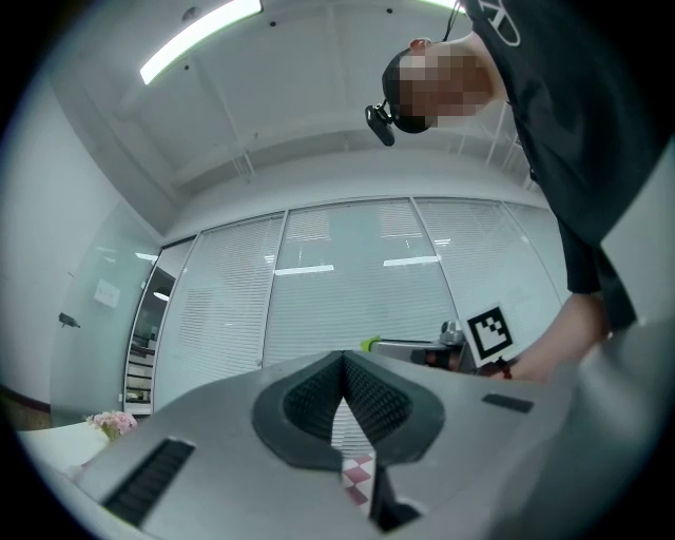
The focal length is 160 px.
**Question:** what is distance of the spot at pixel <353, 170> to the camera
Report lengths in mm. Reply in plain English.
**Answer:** The estimated depth of the spot at pixel <353, 170> from the camera is 1497 millimeters.

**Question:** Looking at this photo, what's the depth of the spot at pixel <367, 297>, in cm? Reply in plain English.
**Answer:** The camera sees the spot at pixel <367, 297> at a depth of 86.1 centimeters.

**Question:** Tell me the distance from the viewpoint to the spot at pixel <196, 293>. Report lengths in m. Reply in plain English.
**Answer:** The range from the camera to the spot at pixel <196, 293> is 1.040 meters.

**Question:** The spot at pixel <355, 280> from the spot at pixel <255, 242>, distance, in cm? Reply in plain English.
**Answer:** Going straight from the spot at pixel <355, 280> to the spot at pixel <255, 242> covers 87.9 centimeters.

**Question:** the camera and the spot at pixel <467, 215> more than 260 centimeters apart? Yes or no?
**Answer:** no

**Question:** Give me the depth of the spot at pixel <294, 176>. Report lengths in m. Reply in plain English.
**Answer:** The spot at pixel <294, 176> is at a depth of 1.589 meters.

